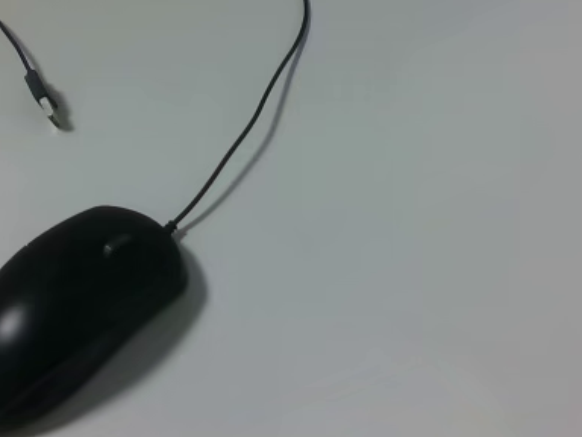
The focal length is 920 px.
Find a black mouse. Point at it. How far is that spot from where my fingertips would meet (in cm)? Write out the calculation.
Where the fingertips would meet: at (251, 368), depth ≈ 12.0 cm
Black mouse: at (71, 296), depth ≈ 37.2 cm
Ahead = object depth - fingertip depth = 37.2 - 12.0 = 25.2 cm
Right of the fingertips ≈ -6.7 cm
Down from the fingertips ≈ 3.4 cm
Total distance = sqrt(ahead^2 + right^2 + down^2) = sqrt(25.2^2 + (-6.7)^2 + 3.4^2) = 26.3 cm
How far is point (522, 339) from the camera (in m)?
0.395
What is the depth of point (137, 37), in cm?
51.6
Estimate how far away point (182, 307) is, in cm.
40.9
